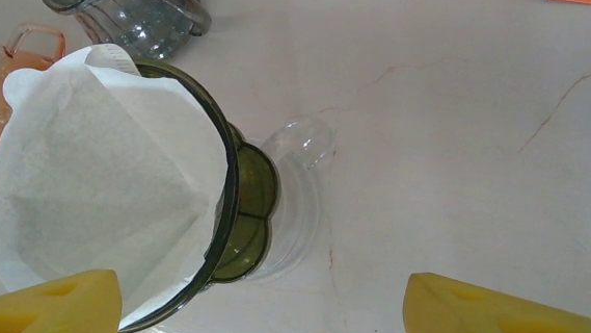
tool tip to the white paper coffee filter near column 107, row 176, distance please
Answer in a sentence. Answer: The distance separating the white paper coffee filter near column 107, row 176 from the fingertips is 12.6 centimeters.
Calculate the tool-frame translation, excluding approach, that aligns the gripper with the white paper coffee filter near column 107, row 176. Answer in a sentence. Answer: To line the gripper up with the white paper coffee filter near column 107, row 176 in its own frame, it should move 7.4 centimeters left and 2.8 centimeters down.
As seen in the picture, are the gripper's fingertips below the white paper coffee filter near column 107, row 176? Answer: Yes.
